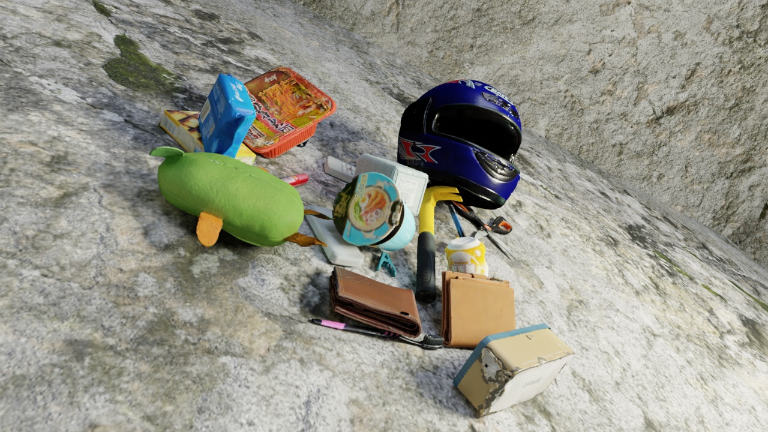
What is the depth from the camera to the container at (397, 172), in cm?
97.7
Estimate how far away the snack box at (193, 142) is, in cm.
89.3
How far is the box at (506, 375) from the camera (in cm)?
71.1
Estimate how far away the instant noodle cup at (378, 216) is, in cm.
85.0
